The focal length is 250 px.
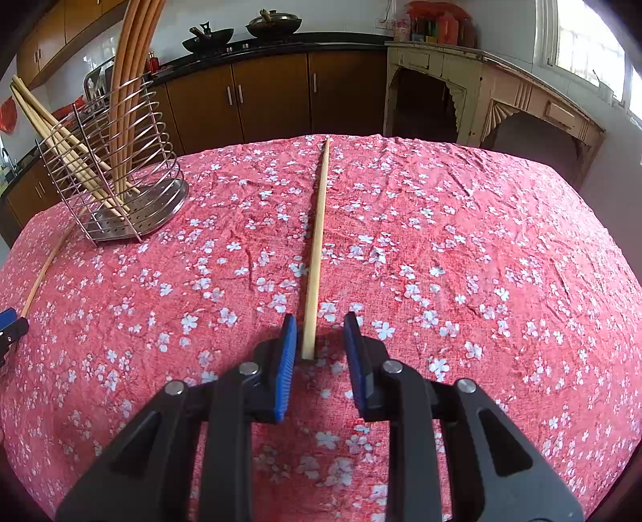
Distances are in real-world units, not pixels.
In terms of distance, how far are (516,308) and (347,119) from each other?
1.333 meters

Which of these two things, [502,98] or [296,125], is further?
[296,125]

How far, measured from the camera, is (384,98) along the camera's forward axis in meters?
1.092

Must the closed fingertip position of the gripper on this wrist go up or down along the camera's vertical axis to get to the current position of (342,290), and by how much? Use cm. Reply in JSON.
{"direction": "up", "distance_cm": 2.0}

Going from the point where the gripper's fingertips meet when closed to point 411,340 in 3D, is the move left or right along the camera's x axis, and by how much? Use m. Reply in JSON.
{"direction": "right", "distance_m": 0.048}

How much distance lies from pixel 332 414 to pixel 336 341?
3.9 cm

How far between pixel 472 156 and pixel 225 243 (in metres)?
0.332

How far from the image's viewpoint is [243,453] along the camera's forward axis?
0.046 m

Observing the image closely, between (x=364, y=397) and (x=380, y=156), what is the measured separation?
0.255 meters

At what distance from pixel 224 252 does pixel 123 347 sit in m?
0.101

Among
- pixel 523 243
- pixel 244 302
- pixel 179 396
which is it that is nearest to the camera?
pixel 179 396

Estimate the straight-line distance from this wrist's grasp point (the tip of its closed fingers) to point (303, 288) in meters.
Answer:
0.030

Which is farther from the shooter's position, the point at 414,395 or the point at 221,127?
the point at 221,127

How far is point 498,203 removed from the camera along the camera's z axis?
210 millimetres

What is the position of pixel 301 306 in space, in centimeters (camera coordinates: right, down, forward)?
(-1.0, 2.5, 13.9)

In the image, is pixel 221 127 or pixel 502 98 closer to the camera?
pixel 502 98

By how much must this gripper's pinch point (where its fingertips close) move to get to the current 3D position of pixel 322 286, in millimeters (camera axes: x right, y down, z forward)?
(0, -22, 18)

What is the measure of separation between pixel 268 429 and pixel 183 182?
0.740 feet

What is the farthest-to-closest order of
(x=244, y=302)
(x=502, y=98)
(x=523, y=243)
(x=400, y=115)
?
(x=400, y=115)
(x=502, y=98)
(x=523, y=243)
(x=244, y=302)

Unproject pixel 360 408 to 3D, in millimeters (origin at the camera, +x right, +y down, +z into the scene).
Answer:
(13, 48, 69)

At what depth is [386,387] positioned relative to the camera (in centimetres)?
7.3

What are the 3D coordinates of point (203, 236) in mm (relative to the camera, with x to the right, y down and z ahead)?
(-92, -20, 178)

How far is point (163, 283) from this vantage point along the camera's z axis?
14.9 centimetres

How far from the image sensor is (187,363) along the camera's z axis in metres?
0.114

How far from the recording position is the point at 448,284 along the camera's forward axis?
0.475 ft

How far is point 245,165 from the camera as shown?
0.249 metres

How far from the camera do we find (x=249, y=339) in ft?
0.411
